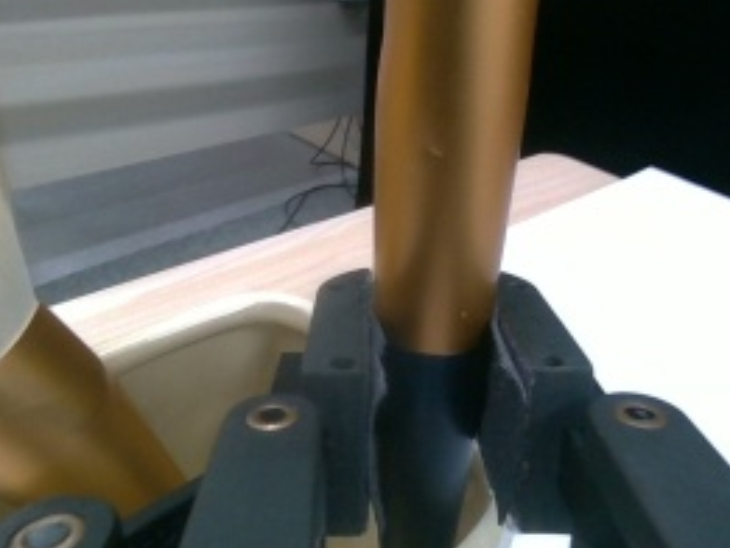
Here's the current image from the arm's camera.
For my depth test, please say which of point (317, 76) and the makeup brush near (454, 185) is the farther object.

point (317, 76)

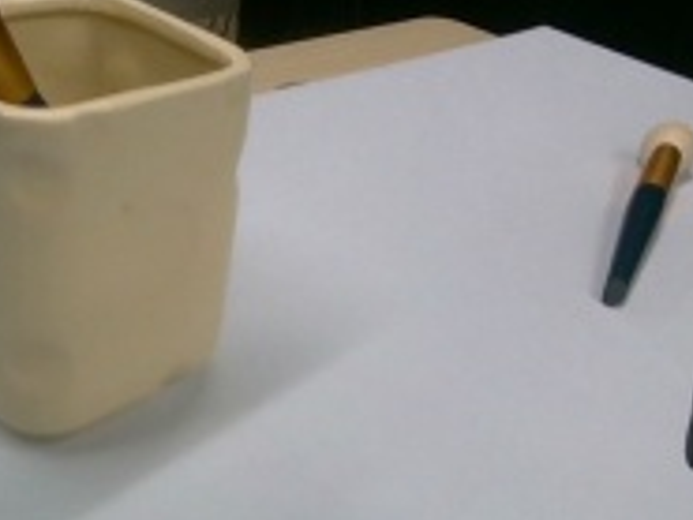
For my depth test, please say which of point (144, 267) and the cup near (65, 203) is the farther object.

point (144, 267)

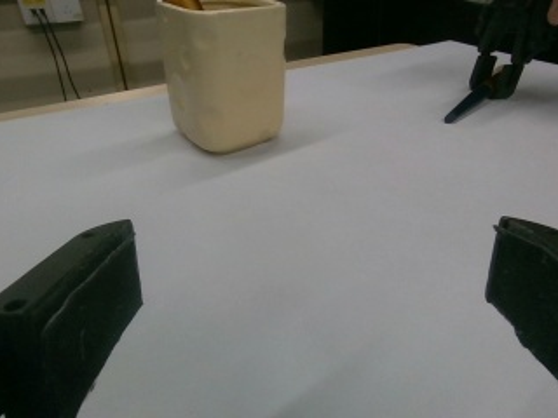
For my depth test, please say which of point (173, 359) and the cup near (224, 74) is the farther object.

the cup near (224, 74)

